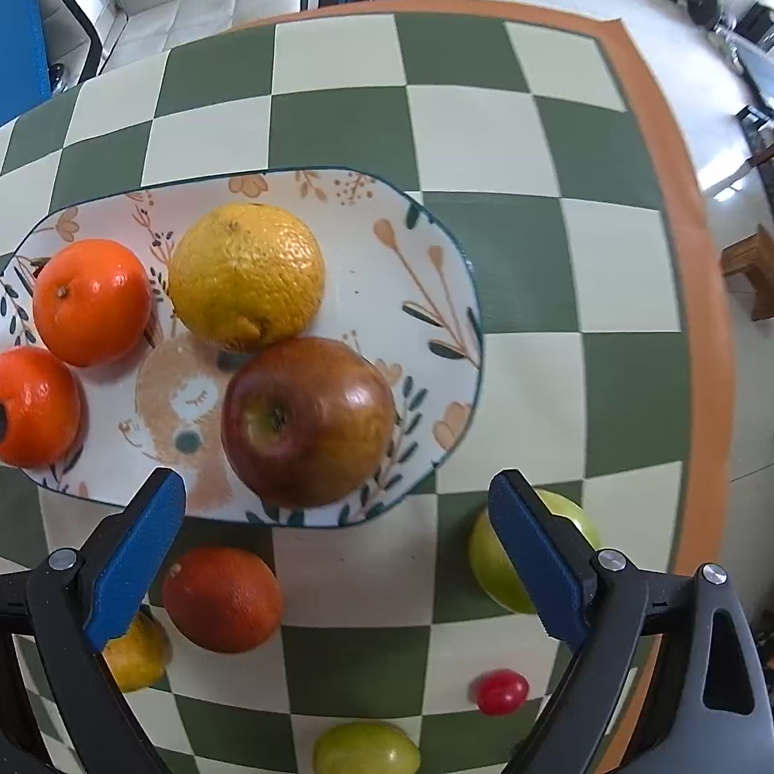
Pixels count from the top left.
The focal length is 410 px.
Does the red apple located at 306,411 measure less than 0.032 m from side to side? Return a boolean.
false
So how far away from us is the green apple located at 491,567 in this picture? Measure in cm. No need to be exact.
Estimated at 14 cm.
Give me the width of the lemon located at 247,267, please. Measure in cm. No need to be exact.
The lemon located at 247,267: about 6 cm.
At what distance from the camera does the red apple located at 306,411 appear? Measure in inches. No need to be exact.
Somewhere near 5 in.
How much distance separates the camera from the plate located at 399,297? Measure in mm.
Around 178 mm.
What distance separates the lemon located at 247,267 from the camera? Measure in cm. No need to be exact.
About 13 cm.
